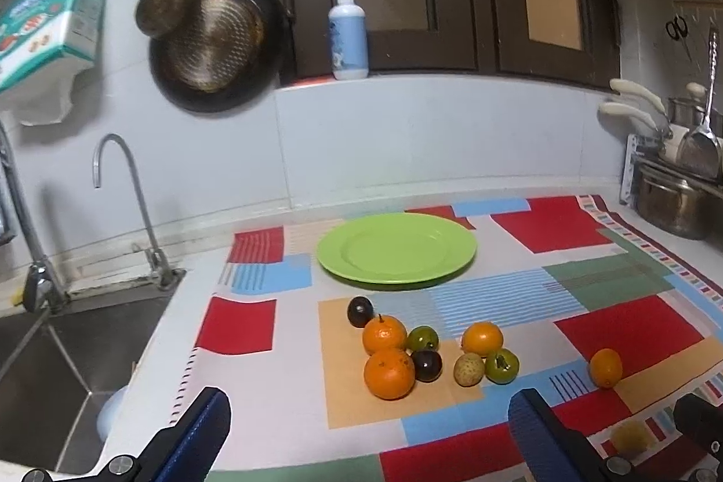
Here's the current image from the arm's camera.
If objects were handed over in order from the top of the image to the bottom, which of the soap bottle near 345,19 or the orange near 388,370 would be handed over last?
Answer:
The orange.
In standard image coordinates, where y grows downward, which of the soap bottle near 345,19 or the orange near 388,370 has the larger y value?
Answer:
The orange.
